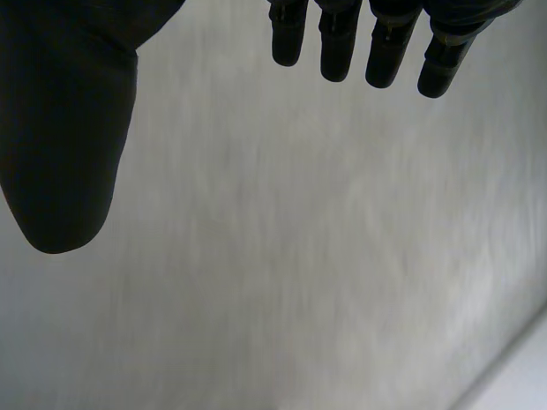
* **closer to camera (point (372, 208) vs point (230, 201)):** Point (230, 201).
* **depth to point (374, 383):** 1323 millimetres.
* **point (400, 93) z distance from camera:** 829 millimetres.
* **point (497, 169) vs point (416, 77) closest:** Point (416, 77).
